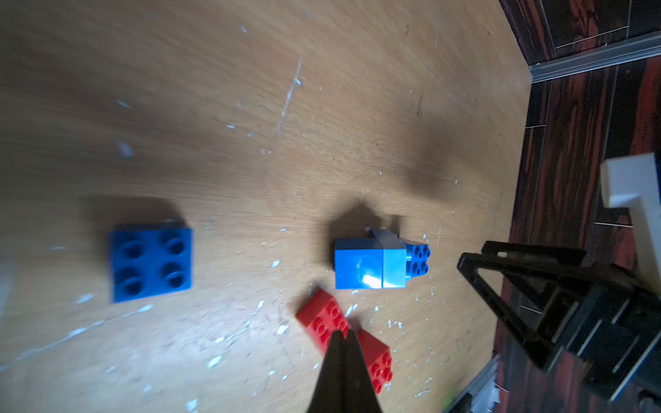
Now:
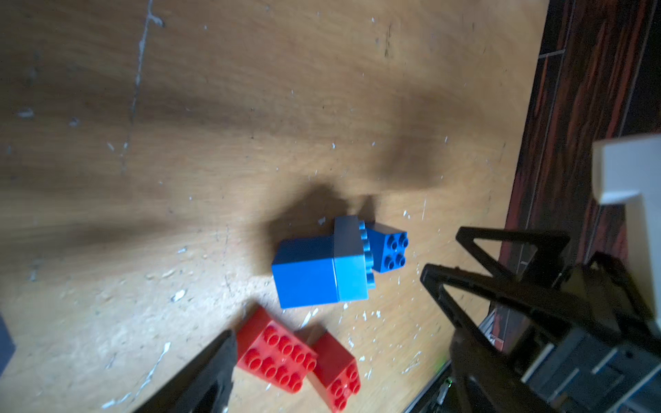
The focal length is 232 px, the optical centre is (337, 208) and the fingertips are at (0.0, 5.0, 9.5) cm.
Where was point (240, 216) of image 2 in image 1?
[319, 213]
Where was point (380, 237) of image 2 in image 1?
[409, 247]
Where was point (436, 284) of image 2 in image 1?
[472, 269]
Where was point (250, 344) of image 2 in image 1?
[317, 313]
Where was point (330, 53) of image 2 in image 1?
[384, 110]
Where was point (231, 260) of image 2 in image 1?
[309, 244]
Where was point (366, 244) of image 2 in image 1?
[404, 245]
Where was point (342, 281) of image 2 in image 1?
[388, 268]
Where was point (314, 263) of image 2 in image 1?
[368, 251]
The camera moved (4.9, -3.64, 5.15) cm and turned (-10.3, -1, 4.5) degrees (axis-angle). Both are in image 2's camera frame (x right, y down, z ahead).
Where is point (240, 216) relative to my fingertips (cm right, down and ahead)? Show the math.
Same point in image 1: (319, 213)
Lens distortion: small
Without the rotation = (319, 213) rotated by (10.3, 1, -4.5) degrees = (322, 172)
Shift in x = 322 - 240 = 82 px
Pixels from centre = 322 - 337 = -15 px
Depth = (focal length * move right - pixels from centre * move ahead) / shift = (232 * 4.9 - (-15) * 5.15) / 82 = (1136.8 - (-77.25)) / 82 = 1214.05 / 82 = 14.8 cm
Right of the camera = (x - centre x) * depth / focal length = (240 - 337) * 14.8 / 232 = -6.2 cm
Down from the camera = (y - centre y) * depth / focal length = (216 - 208) * 14.8 / 232 = 0.5 cm
Offset = (right, down, depth) - fingertips = (-6.2, 0.5, 14.8) - (0.0, 5.0, 9.5) = (-6.2, -4.5, 5.3) cm
If I closed now, would that point be between the fingertips? no
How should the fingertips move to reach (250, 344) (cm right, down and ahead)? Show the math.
Same point in image 1: (317, 313)
Lens distortion: small
Without the rotation = (317, 313) rotated by (10.3, 1, -4.5) degrees = (328, 267)
Shift in x = 328 - 250 = 78 px
Pixels from centre = 328 - 337 = -9 px
Depth = (focal length * move right - pixels from centre * move ahead) / shift = (232 * 4.9 - (-9) * 5.15) / 78 = (1136.8 - (-46.35)) / 78 = 1183.15 / 78 = 15.2 cm
Right of the camera ≈ -5.8 cm
Down from the camera ≈ 8.3 cm
Offset = (right, down, depth) - fingertips = (-5.8, 8.3, 15.2) - (0.0, 5.0, 9.5) = (-5.8, 3.3, 5.7) cm
If I closed now, would that point be between the fingertips? no
